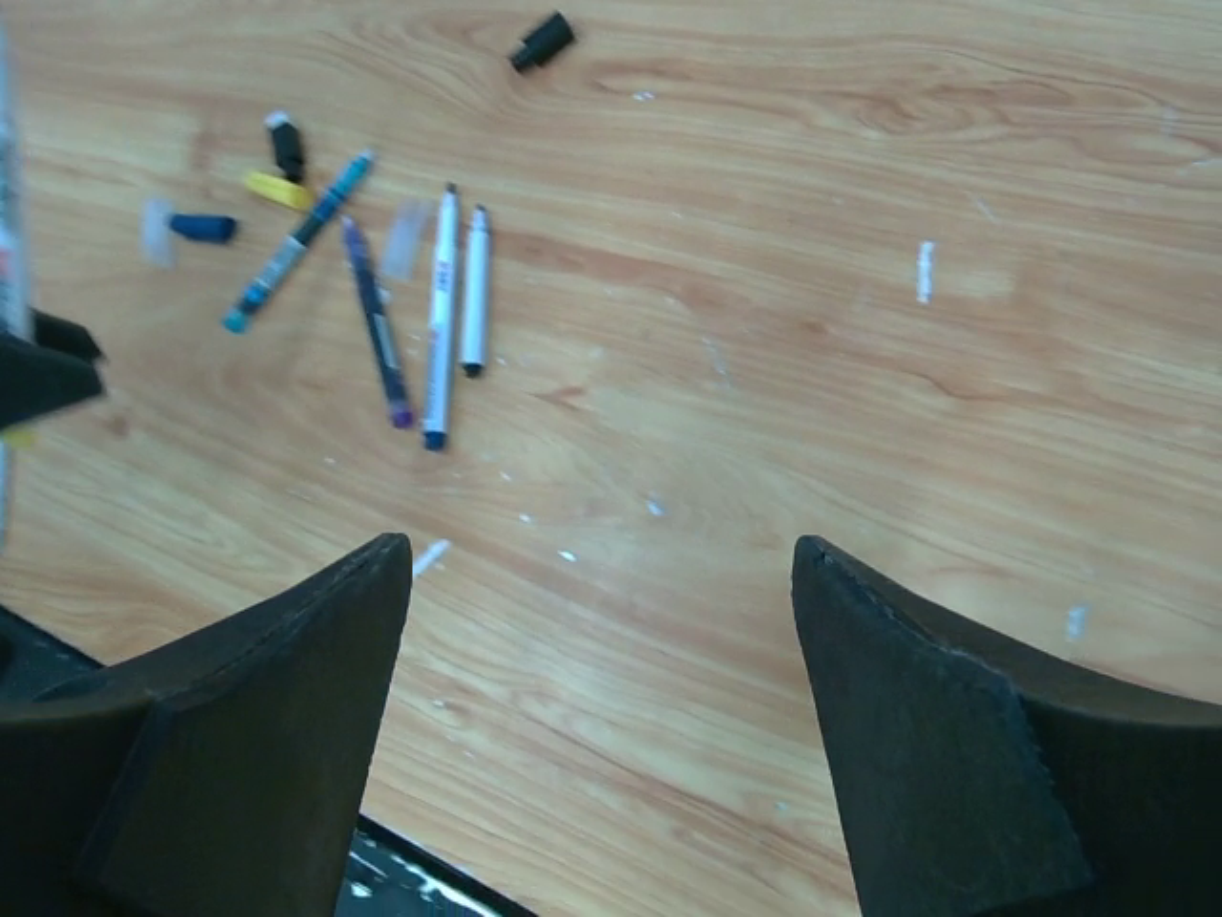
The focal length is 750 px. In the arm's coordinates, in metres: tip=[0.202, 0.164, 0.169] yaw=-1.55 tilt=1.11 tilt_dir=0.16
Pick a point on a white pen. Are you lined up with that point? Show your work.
White pen: at (472, 354)
Where the gripper would land if lowered straight down: (698, 586)
Gap right in the image ≈ -0.100 m
Gap up in the image ≈ 0.106 m
Image right, in the arm's axes = (cos(yaw), sin(yaw)) = (cos(-1.55), sin(-1.55)) = (0.021, -1.000)
Image up, in the arm's axes = (-sin(yaw), cos(yaw)) = (1.000, 0.021)
Move = gap right × image right + gap up × image up = -0.100 × (0.021, -1.000) + 0.106 × (1.000, 0.021) = (0.104, 0.102) m
Target = tip + move = (0.202, 0.164) + (0.104, 0.102) = (0.306, 0.266) m
Length of the move = √(0.104² + 0.102²) = 0.146 m
Lined up (within 0.02 m)? 0.146 ≥ 0.02, so no
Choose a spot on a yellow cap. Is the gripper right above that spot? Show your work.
Yellow cap: at (277, 190)
Where the gripper would land if lowered straight down: (698, 586)
Gap right in the image ≈ -0.218 m
Gap up in the image ≈ 0.211 m
Image right, in the arm's axes = (cos(yaw), sin(yaw)) = (cos(-1.55), sin(-1.55)) = (0.021, -1.000)
Image up, in the arm's axes = (-sin(yaw), cos(yaw)) = (1.000, 0.021)
Move = gap right × image right + gap up × image up = -0.218 × (0.021, -1.000) + 0.211 × (1.000, 0.021) = (0.206, 0.222) m
Target = tip + move = (0.202, 0.164) + (0.206, 0.222) = (0.408, 0.386) m
Length of the move = √(0.206² + 0.222²) = 0.303 m
Lined up (within 0.02 m)? 0.303 ≥ 0.02, so no
